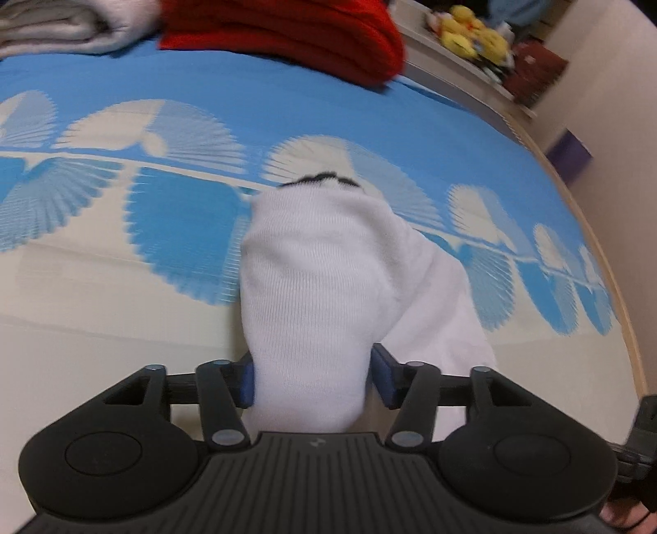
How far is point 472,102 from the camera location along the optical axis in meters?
1.015

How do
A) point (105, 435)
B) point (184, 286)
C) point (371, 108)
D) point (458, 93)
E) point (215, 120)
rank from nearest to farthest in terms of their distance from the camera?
1. point (105, 435)
2. point (184, 286)
3. point (215, 120)
4. point (371, 108)
5. point (458, 93)

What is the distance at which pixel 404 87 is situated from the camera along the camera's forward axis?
2.463ft

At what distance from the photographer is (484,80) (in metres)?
1.021

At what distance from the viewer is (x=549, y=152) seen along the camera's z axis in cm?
108.5

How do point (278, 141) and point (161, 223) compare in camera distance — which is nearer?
point (161, 223)

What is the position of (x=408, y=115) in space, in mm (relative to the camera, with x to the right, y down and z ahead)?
(206, -379, 631)

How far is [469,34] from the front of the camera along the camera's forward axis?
0.920m

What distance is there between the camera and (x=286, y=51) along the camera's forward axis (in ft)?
1.784

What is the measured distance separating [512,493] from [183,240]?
0.961ft

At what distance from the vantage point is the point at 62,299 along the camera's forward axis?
0.629 feet

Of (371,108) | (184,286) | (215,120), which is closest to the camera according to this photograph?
(184,286)

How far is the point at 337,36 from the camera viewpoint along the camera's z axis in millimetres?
504

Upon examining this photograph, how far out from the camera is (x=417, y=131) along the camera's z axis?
1.953ft

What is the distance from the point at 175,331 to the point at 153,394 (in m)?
0.165

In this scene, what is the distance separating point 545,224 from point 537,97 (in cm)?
95.1

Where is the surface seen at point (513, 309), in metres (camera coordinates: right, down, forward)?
(0.296, 0.051, 0.402)

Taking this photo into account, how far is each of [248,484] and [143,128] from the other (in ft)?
1.390

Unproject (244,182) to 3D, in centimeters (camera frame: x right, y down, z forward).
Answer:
(-8.8, -10.9, 33.4)

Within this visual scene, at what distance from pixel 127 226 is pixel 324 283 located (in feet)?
0.710

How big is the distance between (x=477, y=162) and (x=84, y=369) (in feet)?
2.682

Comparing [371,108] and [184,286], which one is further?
[371,108]
